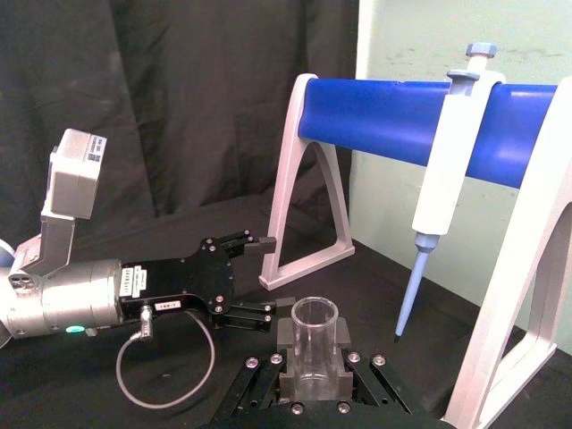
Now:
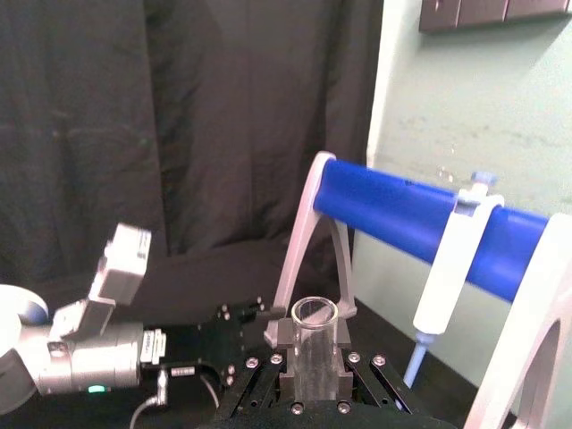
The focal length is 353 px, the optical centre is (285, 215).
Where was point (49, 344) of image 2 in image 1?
[11, 279]
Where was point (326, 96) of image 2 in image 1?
[307, 35]
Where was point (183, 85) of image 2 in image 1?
[150, 28]
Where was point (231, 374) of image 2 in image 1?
[219, 302]
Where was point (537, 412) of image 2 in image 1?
[548, 321]
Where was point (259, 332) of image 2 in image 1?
[254, 278]
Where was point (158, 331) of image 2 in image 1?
[138, 267]
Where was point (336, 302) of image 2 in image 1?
[333, 244]
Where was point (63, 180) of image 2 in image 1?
[33, 141]
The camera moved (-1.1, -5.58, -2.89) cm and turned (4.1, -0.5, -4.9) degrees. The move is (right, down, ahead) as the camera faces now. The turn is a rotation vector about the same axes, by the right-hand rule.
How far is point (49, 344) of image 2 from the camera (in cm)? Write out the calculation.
In image 1: (11, 279)
Lens distortion: small
Without the rotation = (11, 279) rotated by (-4.1, 0.5, 4.9) degrees = (7, 281)
Parallax in y = 281 - 344 = -63 px
Pixels from centre = 281 - 215 = 66 px
Depth = (focal length · move down - pixels from centre · move ahead) / parallax = (353 · (-5.58) - 66 · (-2.89)) / (-63) = (-1969.74 - (-190.74)) / (-63) = -1779 / (-63) = 28.2 cm
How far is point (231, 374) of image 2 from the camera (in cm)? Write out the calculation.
In image 1: (219, 302)
Lens distortion: small
Without the rotation = (219, 302) rotated by (-4.1, 0.5, 4.9) degrees = (212, 323)
Parallax in y = 323 - 374 = -51 px
Pixels from centre = 323 - 215 = 108 px
Depth = (focal length · move down - pixels from centre · move ahead) / parallax = (353 · (-5.58) - 108 · (-2.89)) / (-51) = (-1969.74 - (-312.12)) / (-51) = -1657.62 / (-51) = 32.5 cm
